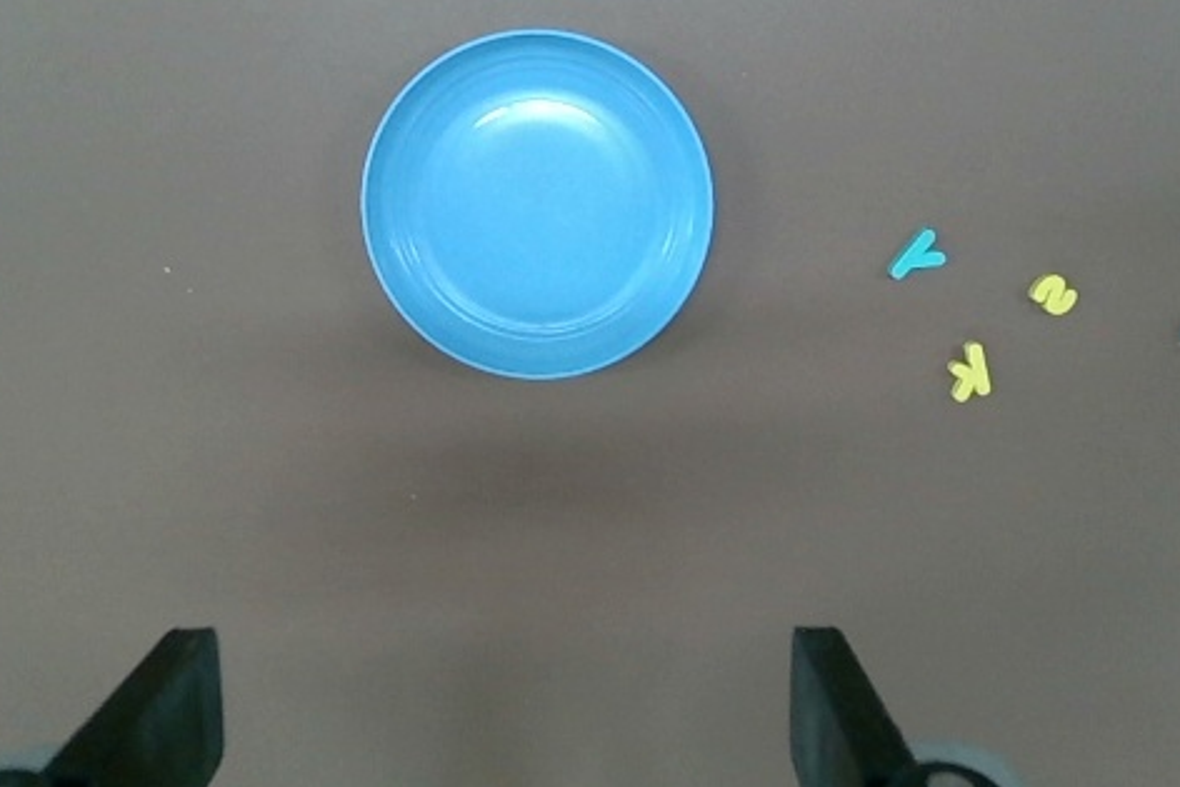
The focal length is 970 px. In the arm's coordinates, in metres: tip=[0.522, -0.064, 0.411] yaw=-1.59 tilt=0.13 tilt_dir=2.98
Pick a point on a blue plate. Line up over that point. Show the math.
Blue plate: pixel (541, 203)
Spot straight below the gripper: (564, 237)
Offset right in the picture ≈ -0.013 m
Offset up in the picture ≈ 0.020 m
Picture right, in the arm's axes = (cos(yaw), sin(yaw)) = (cos(-1.59), sin(-1.59)) = (-0.019, -1.000)
Picture up, in the arm's axes = (-sin(yaw), cos(yaw)) = (1.000, -0.019)
Move = offset right · picture right + offset up · picture up = -0.013 · (-0.019, -1.000) + 0.020 · (1.000, -0.019) = (0.020, 0.013) m
Goal = tip + move = (0.522, -0.064) + (0.020, 0.013) = (0.542, -0.051) m
Length of the move = √(0.020² + 0.013²) = 0.024 m
Lined up to begin with (within 0.02 m)? 0.024 ≥ 0.02, so no
